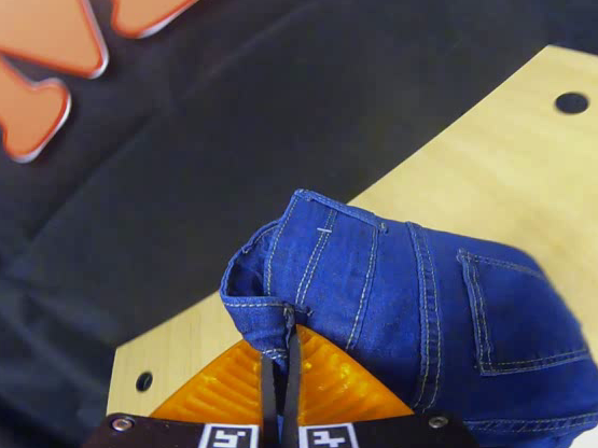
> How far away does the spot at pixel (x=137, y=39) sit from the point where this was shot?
254 mm.
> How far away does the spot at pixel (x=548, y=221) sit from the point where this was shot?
255 mm.
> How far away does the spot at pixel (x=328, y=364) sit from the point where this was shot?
101 mm.
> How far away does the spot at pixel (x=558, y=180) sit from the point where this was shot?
267 mm.
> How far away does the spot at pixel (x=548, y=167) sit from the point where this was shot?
282 mm.
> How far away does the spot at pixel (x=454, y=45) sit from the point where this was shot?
332 mm.
